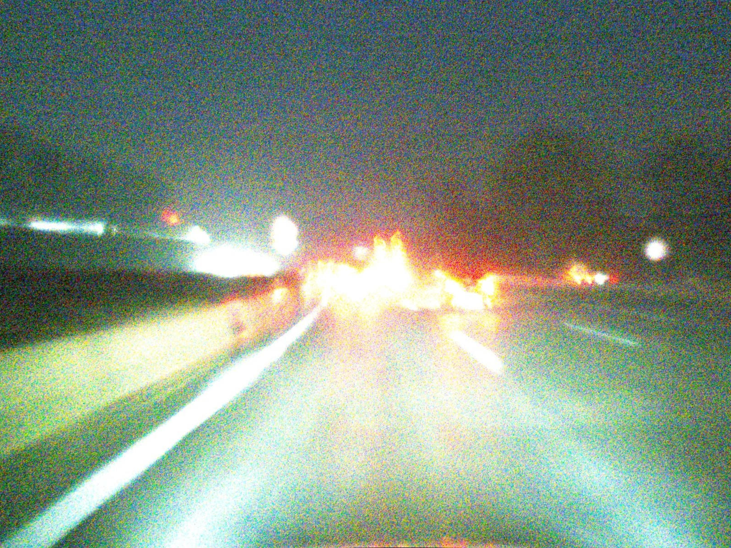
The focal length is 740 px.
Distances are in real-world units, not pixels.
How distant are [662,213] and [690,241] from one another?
2.29 metres

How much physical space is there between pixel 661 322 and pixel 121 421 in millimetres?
31250

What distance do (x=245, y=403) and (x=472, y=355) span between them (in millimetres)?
6075

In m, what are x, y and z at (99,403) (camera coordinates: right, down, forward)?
(-2.88, 1.34, 8.15)

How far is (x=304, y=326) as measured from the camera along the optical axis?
69.8 feet

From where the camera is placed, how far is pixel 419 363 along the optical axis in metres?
12.5

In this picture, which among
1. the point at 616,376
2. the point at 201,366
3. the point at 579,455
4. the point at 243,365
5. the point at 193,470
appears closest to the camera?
the point at 193,470

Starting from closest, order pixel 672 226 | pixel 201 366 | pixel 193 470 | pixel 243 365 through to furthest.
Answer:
pixel 193 470 → pixel 243 365 → pixel 201 366 → pixel 672 226

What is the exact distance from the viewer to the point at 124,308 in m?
11.6

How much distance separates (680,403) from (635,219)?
93.9 feet

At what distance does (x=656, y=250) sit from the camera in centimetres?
3489

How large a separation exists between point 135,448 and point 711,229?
1310 inches

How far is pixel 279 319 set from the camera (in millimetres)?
36566

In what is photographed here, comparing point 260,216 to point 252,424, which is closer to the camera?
point 252,424

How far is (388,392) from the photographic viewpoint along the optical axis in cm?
933

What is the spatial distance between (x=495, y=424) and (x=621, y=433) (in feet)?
4.05

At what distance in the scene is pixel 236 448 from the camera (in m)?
6.56

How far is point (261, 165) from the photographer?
36337mm

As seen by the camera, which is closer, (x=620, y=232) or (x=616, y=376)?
(x=616, y=376)

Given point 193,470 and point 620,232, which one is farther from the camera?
point 620,232

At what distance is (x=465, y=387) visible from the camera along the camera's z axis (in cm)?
989

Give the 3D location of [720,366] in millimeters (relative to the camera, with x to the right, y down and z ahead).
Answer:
(5798, 1452, 11821)

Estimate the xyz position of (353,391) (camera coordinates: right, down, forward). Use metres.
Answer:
(-0.15, 1.43, 9.42)
